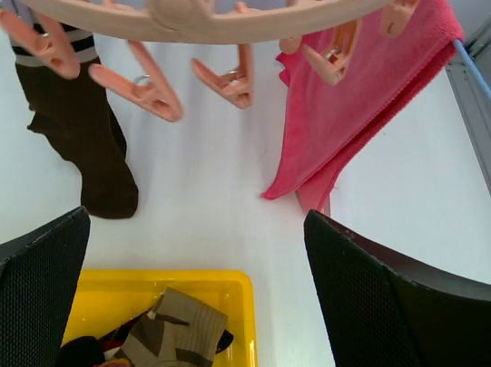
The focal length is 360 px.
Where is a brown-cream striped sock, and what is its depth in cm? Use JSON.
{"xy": [169, 348], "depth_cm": 34.7}
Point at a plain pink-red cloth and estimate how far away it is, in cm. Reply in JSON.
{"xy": [330, 120], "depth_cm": 42.0}
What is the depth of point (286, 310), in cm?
42.2
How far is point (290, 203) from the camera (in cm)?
48.5
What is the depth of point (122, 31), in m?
0.15
